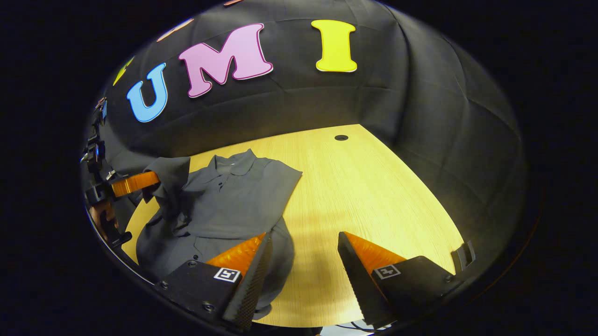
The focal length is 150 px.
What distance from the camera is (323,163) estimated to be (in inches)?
16.27

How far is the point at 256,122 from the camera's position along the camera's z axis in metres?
0.593

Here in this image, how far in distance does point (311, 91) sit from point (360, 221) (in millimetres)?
531

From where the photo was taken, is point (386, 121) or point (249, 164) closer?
point (249, 164)

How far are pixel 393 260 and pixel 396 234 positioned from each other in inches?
6.65

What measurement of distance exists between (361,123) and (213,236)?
74.4 centimetres

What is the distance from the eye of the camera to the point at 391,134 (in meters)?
0.605

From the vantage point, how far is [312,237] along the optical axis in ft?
0.768

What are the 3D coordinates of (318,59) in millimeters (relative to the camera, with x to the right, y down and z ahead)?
(69, -462, 389)

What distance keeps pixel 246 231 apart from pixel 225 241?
5.8cm

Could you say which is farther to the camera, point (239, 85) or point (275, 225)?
point (239, 85)

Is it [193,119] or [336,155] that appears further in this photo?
[193,119]

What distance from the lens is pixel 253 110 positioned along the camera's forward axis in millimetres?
543

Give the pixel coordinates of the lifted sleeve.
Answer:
(170, 174)

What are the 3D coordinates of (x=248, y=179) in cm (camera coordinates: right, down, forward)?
(-15.0, 2.7, 41.7)

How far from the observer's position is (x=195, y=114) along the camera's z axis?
0.489 metres

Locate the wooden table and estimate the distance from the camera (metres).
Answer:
(373, 186), 0.300 metres

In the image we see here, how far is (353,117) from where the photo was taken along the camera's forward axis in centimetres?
61.6

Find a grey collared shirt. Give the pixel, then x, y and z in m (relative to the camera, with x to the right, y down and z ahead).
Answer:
[233, 200], at (-0.169, 0.084, 0.348)

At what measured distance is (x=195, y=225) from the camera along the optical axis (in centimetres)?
28.4
